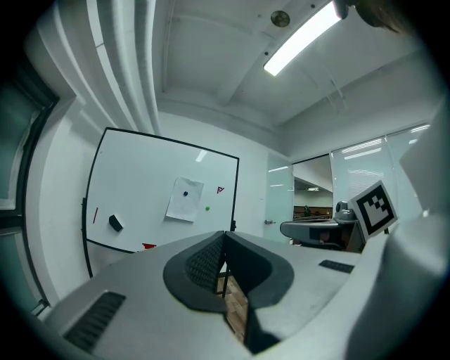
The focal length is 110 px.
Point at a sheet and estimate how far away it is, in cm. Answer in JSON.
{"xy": [185, 198], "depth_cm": 74.5}
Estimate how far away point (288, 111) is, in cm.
209.7
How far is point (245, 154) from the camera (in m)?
1.880
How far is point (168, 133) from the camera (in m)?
1.377
